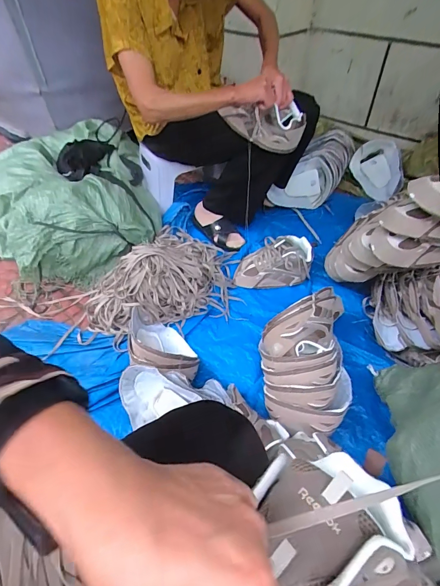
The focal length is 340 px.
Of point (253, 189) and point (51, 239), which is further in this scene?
point (253, 189)

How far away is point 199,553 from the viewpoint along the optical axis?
0.15 metres

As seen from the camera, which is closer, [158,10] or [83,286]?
[158,10]

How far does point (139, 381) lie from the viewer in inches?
27.46

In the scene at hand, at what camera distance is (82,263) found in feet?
3.33

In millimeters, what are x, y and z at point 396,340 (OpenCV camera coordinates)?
(422, 115, 814)

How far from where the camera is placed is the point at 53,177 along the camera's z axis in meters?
1.02

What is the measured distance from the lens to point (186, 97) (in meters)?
0.78

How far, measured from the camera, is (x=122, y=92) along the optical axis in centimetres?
94.4

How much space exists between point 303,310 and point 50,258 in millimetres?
739

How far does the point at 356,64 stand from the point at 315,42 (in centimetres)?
18.1

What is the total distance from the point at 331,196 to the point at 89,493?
133.5cm

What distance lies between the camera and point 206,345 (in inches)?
35.72

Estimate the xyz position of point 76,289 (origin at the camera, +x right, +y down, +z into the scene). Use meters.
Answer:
(-0.437, -0.011, 1.033)

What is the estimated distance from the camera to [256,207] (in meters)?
1.20

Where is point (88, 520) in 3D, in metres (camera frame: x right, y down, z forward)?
(-0.057, 0.098, 0.146)

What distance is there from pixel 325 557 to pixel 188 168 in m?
1.06

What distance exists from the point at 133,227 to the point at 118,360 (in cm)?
40.0

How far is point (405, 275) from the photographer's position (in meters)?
0.78

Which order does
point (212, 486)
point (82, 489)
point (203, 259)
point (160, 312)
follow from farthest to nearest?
point (203, 259) → point (160, 312) → point (212, 486) → point (82, 489)

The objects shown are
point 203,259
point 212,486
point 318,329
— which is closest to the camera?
point 212,486

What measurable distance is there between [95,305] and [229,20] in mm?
1027

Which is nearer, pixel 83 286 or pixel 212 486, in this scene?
pixel 212 486
